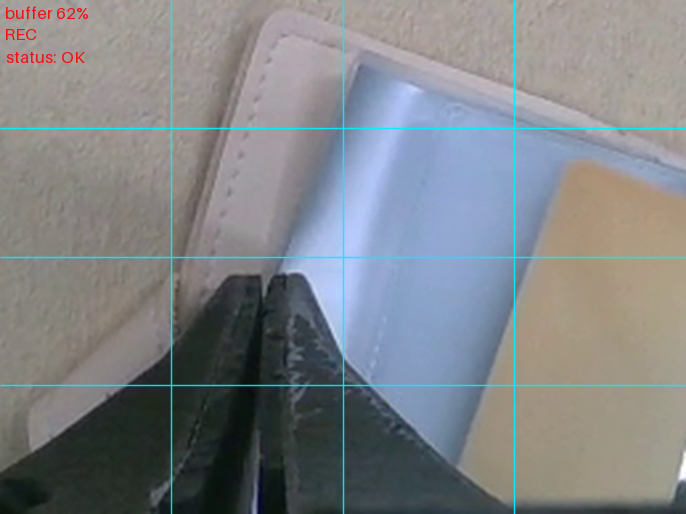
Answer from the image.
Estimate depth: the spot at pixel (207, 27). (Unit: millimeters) From where the picture was taken, the spot at pixel (207, 27) is about 152 mm away.
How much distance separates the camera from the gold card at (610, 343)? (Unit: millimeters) The distance between the camera and the gold card at (610, 343) comes out to 168 mm.
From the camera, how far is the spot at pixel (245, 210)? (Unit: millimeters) From the look of it, the spot at pixel (245, 210) is 157 mm from the camera.
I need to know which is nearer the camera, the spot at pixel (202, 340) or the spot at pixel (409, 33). Of the spot at pixel (202, 340) and the spot at pixel (409, 33), nearest the camera position is the spot at pixel (202, 340).
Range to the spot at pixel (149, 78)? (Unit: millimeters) The range from the camera to the spot at pixel (149, 78) is 149 mm.
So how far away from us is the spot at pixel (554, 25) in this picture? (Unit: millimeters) The depth of the spot at pixel (554, 25) is 175 mm.
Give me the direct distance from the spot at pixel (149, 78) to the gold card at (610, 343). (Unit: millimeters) The direct distance between the spot at pixel (149, 78) and the gold card at (610, 343) works out to 83 mm.
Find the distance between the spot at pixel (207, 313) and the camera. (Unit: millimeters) From where the picture was taken, the spot at pixel (207, 313) is about 126 mm away.
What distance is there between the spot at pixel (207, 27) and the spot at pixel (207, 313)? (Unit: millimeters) The straight-line distance between the spot at pixel (207, 27) and the spot at pixel (207, 313) is 49 mm.
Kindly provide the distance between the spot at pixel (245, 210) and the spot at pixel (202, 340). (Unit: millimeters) The actual distance between the spot at pixel (245, 210) and the spot at pixel (202, 340) is close to 44 mm.
